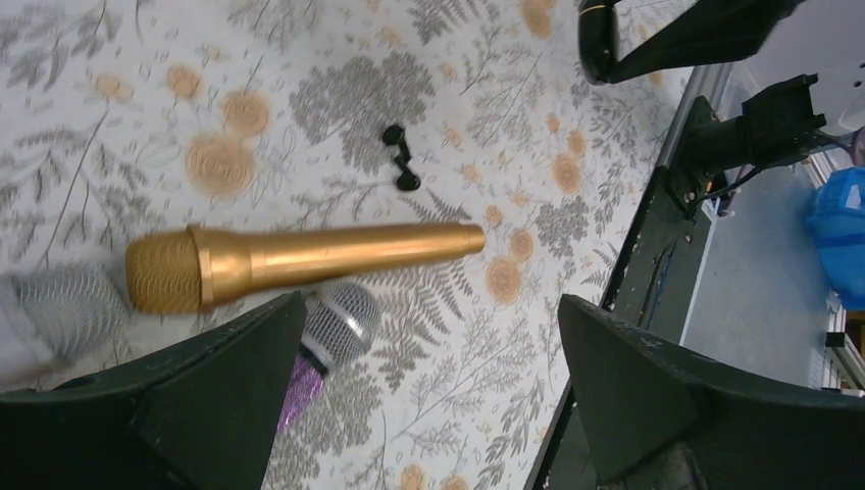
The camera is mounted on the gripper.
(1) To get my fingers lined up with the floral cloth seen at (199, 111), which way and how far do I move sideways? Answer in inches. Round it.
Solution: left: 6
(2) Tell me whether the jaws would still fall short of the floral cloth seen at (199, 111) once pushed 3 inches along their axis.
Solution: yes
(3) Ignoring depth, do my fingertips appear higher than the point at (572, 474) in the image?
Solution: yes
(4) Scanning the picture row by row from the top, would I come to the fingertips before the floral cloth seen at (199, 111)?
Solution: no
